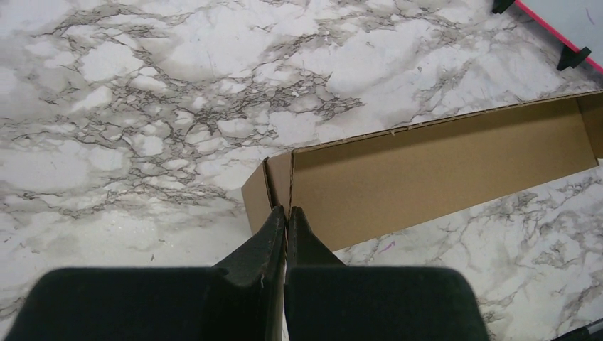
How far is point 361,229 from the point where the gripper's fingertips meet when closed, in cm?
5.8

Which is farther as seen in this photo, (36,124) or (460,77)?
(460,77)

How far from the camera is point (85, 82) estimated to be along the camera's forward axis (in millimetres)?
313

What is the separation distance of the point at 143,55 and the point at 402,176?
0.302m

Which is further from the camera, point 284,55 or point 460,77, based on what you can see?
point 460,77

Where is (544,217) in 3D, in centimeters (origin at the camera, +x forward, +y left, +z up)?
(46.2, -36.4, -6.6)

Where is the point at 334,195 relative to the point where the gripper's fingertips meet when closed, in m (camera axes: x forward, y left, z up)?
(0.033, -0.025, 0.006)

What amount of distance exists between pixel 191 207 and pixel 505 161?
292mm

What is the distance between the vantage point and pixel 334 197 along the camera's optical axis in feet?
0.598

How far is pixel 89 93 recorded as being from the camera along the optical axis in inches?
12.33

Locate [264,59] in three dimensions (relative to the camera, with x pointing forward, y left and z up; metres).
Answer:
(0.367, 0.047, 0.137)

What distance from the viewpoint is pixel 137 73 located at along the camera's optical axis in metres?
0.328

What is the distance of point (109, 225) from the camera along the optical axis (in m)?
0.307

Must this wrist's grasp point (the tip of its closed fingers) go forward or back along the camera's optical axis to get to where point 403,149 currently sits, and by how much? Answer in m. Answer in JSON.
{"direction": "forward", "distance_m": 0.050}

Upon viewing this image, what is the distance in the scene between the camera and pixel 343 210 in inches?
7.22

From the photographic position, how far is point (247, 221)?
34.3 cm

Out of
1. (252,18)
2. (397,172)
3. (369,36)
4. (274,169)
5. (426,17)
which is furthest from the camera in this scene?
(426,17)

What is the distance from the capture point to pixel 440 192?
0.206 metres

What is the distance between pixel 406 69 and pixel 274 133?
20.6 cm

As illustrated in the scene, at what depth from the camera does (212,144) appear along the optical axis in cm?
34.1

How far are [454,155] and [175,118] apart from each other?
0.906 feet

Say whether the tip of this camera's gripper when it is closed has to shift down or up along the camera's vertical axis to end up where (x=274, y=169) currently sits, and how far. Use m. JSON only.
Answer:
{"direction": "up", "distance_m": 0.021}

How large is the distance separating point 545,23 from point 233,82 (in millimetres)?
478

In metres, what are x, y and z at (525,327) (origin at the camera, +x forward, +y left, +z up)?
(0.433, -0.314, -0.218)

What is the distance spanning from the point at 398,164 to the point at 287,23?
268mm

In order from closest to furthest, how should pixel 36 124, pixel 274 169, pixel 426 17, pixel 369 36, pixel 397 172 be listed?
pixel 274 169 < pixel 397 172 < pixel 36 124 < pixel 369 36 < pixel 426 17
